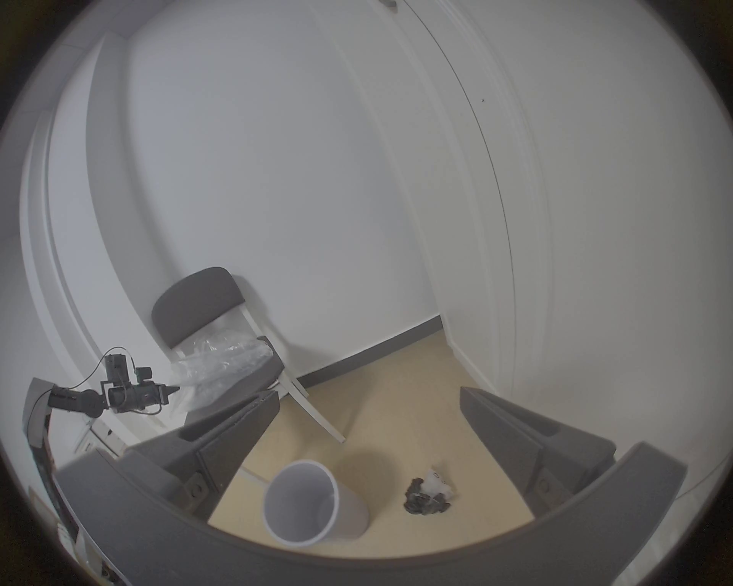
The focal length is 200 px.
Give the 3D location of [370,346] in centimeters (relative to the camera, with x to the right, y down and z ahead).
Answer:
(1.8, 27.0, 99.7)

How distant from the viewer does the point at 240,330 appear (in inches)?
33.27

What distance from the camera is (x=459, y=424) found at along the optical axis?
1.842ft

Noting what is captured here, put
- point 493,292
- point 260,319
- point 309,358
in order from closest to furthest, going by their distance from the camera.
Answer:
point 493,292, point 260,319, point 309,358

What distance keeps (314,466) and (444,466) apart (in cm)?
38.6

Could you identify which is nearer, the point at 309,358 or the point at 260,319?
the point at 260,319

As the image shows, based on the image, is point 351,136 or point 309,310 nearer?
point 351,136

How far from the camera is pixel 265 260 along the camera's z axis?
769 millimetres

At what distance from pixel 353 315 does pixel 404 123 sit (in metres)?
0.761

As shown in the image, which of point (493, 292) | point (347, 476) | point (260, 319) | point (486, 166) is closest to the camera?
point (486, 166)

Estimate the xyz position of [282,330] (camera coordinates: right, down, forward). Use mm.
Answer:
(-401, 170, 890)

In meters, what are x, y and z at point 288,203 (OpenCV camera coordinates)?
(-0.309, -0.358, 0.705)

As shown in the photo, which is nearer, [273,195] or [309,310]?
[273,195]

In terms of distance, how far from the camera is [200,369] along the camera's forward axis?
1.555ft

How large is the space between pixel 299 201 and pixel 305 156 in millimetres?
179

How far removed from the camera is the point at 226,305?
2.304 ft

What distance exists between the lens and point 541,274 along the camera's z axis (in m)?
0.202

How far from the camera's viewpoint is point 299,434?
757 mm

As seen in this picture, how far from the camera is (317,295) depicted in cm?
85.8

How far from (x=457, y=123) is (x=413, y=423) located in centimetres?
83.8

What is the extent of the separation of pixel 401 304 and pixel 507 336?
0.613 meters

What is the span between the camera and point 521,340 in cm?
29.4

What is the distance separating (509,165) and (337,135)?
71.4cm
